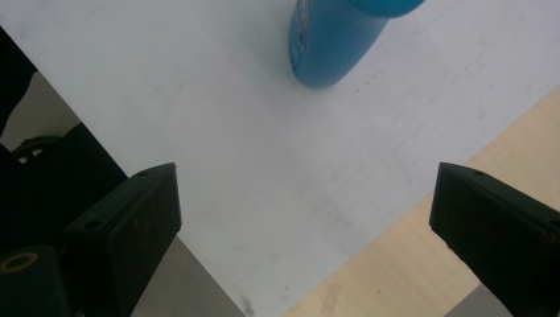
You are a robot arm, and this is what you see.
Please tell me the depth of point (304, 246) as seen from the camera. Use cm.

30.2

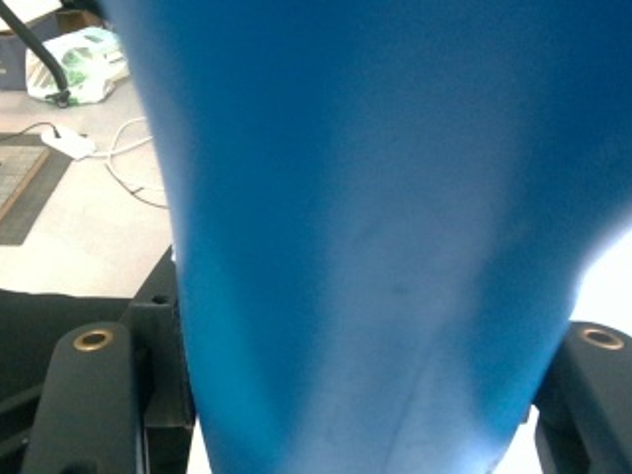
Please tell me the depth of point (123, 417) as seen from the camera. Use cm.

5.5

